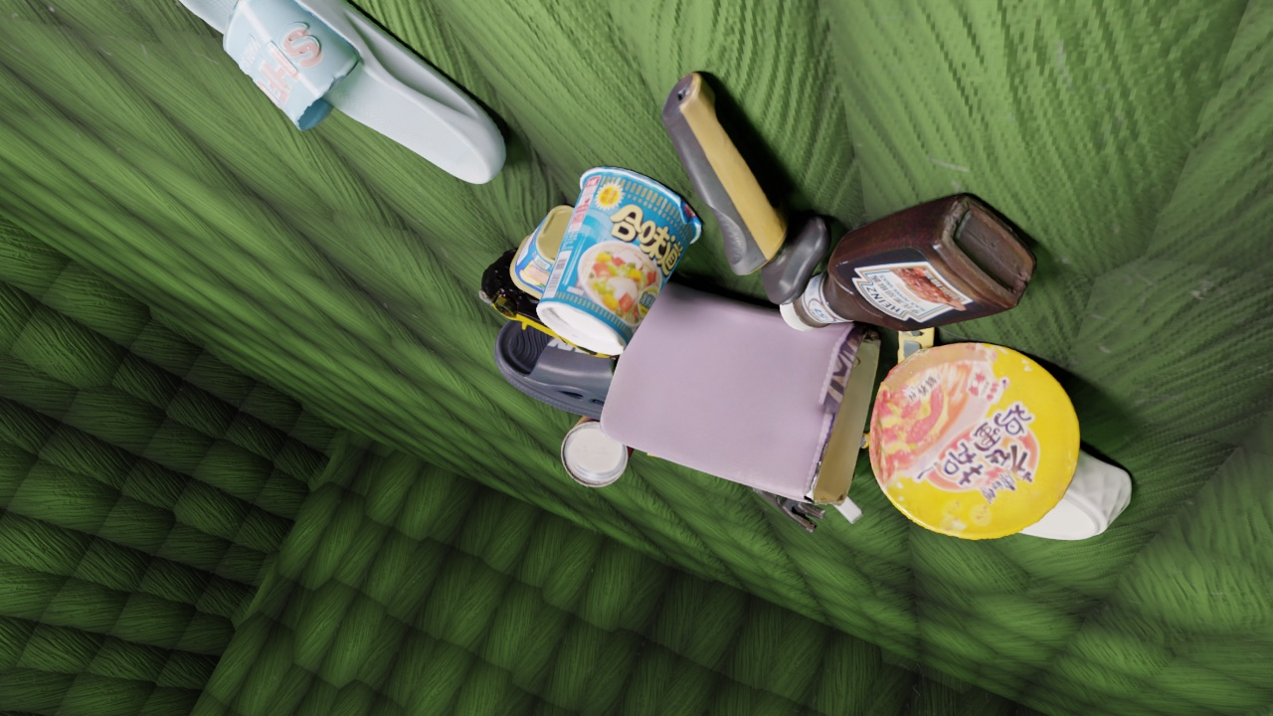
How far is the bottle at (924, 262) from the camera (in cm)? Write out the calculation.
Opposite edges: (781, 310), (1034, 254)
Real size: about 16.6 cm
Size in the image = sqrt((1034 - 781)^2 + (310 - 254)^2) = 259 px
Focal length: about 910 px
Distance = focal length * real size / size in the image = 910 * 16.6 / 259 = 58.3 cm
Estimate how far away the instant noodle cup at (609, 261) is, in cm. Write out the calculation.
Opposite edges: (650, 177), (591, 351)
Real size: about 13.3 cm
Size in the image = sqrt((650 - 591)^2 + (351 - 177)^2) = 184 px
Distance = focal length * real size / size in the image = 910 * 13.3 / 184 = 65.8 cm
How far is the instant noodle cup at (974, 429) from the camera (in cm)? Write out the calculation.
Opposite edges: (869, 441), (1079, 441)
Real size: about 15.5 cm
Size in the image = 1079 - 869 = 210 px
Distance = focal length * real size / size in the image = 910 * 15.5 / 210 = 67.2 cm
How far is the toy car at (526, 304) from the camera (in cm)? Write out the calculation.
Opposite edges: (505, 251), (606, 357)
Real size: about 13.6 cm
Size in the image = sqrt((606 - 505)^2 + (357 - 251)^2) = 146 px
Distance = focal length * real size / size in the image = 910 * 13.6 / 146 = 84.8 cm
